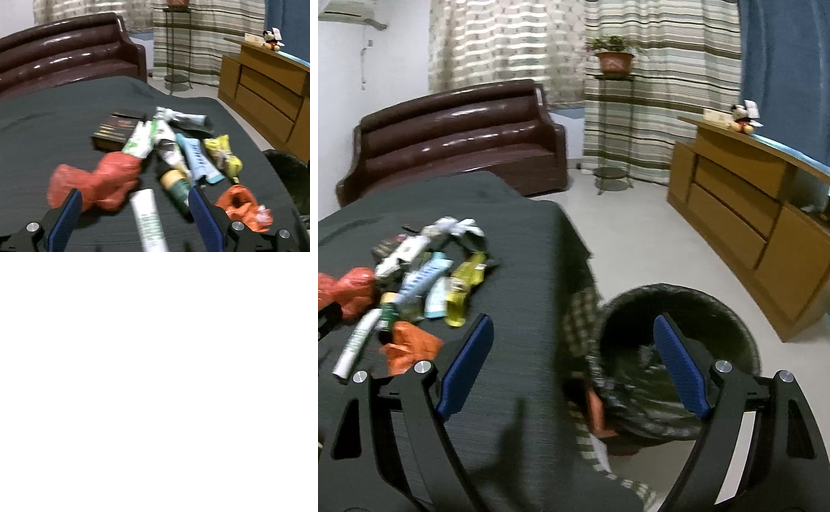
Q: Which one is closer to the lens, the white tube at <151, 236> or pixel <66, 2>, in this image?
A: white tube at <151, 236>
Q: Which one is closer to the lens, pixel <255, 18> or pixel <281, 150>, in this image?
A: pixel <281, 150>
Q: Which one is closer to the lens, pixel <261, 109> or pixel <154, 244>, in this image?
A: pixel <154, 244>
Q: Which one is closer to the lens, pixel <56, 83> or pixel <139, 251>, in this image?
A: pixel <139, 251>
